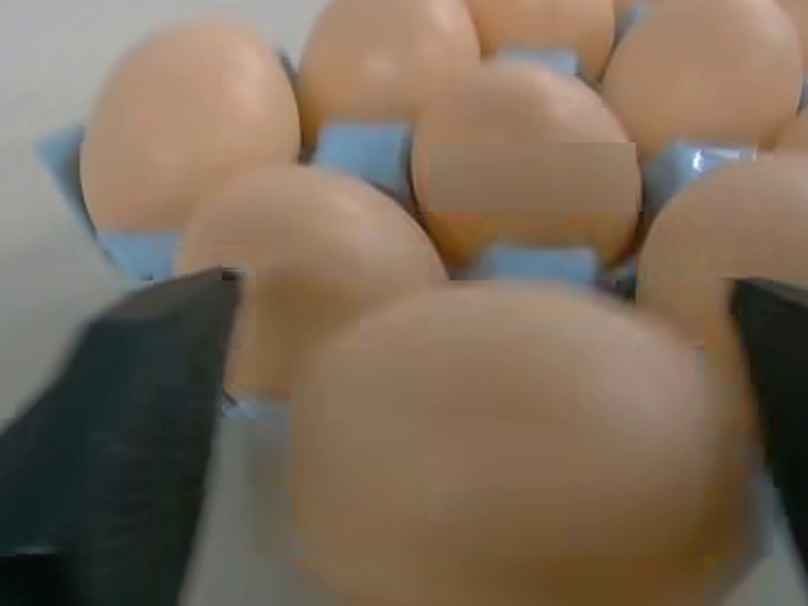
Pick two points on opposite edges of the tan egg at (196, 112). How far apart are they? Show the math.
Real span ≈ 4.3 cm
Edges: (79, 183), (279, 63)
Span in pixels = √((279 - 79)² + (183 - 63)²) = 233 px
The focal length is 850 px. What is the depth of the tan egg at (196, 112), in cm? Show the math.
Depth = focal length × real span / span in pixels = 850 × 4.3 / 233 = 15.7 cm
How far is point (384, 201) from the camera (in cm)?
13.2
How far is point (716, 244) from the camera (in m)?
0.11
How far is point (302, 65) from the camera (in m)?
0.17
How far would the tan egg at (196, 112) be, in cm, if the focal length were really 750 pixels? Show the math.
Depth = focal length × real span / span in pixels = 750 × 4.3 / 233 = 13.8 cm
